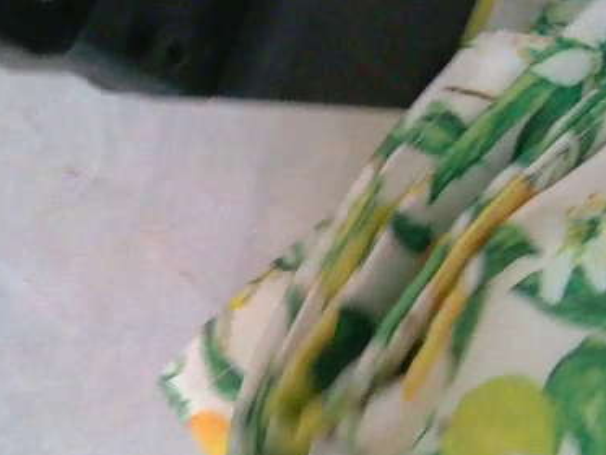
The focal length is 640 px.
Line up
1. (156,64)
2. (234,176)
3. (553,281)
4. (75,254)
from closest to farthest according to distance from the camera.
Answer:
(156,64), (553,281), (234,176), (75,254)

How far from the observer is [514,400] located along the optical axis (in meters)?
0.108

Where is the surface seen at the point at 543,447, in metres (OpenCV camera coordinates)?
(0.041, 0.037, 0.106)

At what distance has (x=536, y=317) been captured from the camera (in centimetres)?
11.3

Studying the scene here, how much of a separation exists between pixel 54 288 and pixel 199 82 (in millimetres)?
177

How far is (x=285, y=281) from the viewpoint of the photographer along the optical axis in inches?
6.28

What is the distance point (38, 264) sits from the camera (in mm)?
246

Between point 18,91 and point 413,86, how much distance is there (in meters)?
0.215

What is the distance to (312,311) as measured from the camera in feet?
0.408

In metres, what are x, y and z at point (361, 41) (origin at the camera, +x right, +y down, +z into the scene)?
(0.008, -0.027, 0.094)

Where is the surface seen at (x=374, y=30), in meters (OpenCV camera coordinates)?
(0.010, -0.028, 0.095)

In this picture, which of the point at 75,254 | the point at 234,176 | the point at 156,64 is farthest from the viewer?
the point at 75,254

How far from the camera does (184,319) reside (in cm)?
20.5

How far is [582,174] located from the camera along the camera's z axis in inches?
4.62

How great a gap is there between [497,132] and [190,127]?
118 millimetres

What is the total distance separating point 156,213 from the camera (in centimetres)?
21.7

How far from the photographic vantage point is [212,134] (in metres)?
0.209

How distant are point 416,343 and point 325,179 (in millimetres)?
77

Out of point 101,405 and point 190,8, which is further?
point 101,405

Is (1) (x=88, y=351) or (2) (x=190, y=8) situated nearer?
(2) (x=190, y=8)

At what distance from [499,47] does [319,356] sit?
68 millimetres

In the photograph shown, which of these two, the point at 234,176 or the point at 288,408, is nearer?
the point at 288,408
